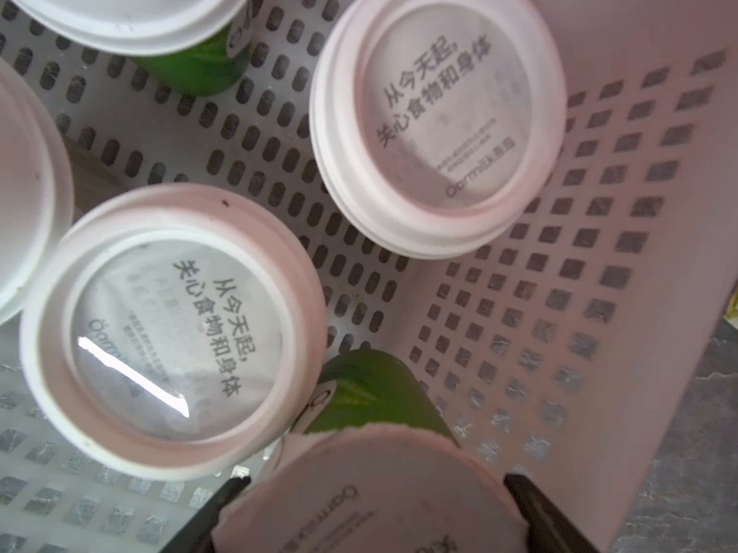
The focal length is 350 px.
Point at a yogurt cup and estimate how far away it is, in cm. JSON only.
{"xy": [438, 97], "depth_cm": 10.1}
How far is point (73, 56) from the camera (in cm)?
13.9
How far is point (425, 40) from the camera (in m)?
0.094
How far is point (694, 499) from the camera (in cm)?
24.1
